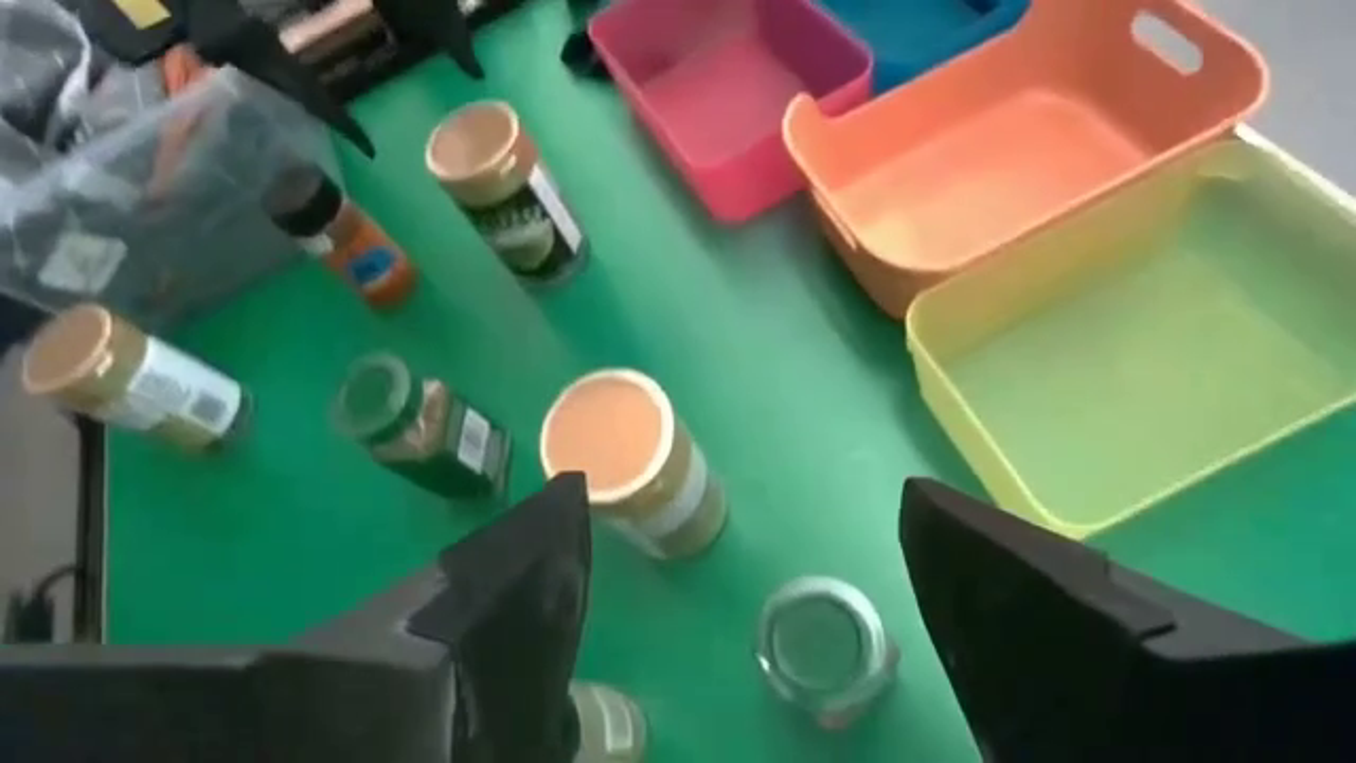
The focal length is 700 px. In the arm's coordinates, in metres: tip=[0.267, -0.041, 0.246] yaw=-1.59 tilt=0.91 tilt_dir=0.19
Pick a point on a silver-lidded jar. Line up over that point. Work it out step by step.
Silver-lidded jar: at (827, 647)
Spot straight below the gripper: (829, 652)
Gap right in the picture ≈ 0.000 m
Gap up in the picture ≈ 0.002 m
Picture right, in the arm's axes = (cos(yaw), sin(yaw)) = (cos(-1.59), sin(-1.59)) = (-0.019, -1.000)
Picture up, in the arm's axes = (-sin(yaw), cos(yaw)) = (1.000, -0.019)
Move = gap right × picture right + gap up × picture up = 0.000 × (-0.019, -1.000) + 0.002 × (1.000, -0.019) = (0.002, 0.000) m
Goal = tip + move = (0.267, -0.041) + (0.002, 0.000) = (0.269, -0.041) m
Length of the move = √(0.002² + 0.000²) = 0.002 m
Already lined up (within 0.02 m)? 0.002 < 0.02, so yes
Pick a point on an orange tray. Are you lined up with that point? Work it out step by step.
Orange tray: at (954, 166)
Spot straight below the gripper: (829, 652)
Gap right in the picture ≈ 0.099 m
Gap up in the picture ≈ 0.295 m
Picture right, in the arm's axes = (cos(yaw), sin(yaw)) = (cos(-1.59), sin(-1.59)) = (-0.019, -1.000)
Picture up, in the arm's axes = (-sin(yaw), cos(yaw)) = (1.000, -0.019)
Move = gap right × picture right + gap up × picture up = 0.099 × (-0.019, -1.000) + 0.295 × (1.000, -0.019) = (0.293, -0.105) m
Goal = tip + move = (0.267, -0.041) + (0.293, -0.105) = (0.560, -0.146) m
Length of the move = √(0.293² + (-0.105)²) = 0.311 m
Lined up (within 0.02 m)? 0.311 ≥ 0.02, so no
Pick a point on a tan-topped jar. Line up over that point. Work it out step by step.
Tan-topped jar: at (482, 157)
Spot straight below the gripper: (829, 652)
Gap right in the picture ≈ -0.162 m
Gap up in the picture ≈ 0.264 m
Picture right, in the arm's axes = (cos(yaw), sin(yaw)) = (cos(-1.59), sin(-1.59)) = (-0.019, -1.000)
Picture up, in the arm's axes = (-sin(yaw), cos(yaw)) = (1.000, -0.019)
Move = gap right × picture right + gap up × picture up = -0.162 × (-0.019, -1.000) + 0.264 × (1.000, -0.019) = (0.267, 0.157) m
Goal = tip + move = (0.267, -0.041) + (0.267, 0.157) = (0.534, 0.116) m
Length of the move = √(0.267² + 0.157²) = 0.310 m
Already lined up (within 0.02 m)? 0.310 ≥ 0.02, so no
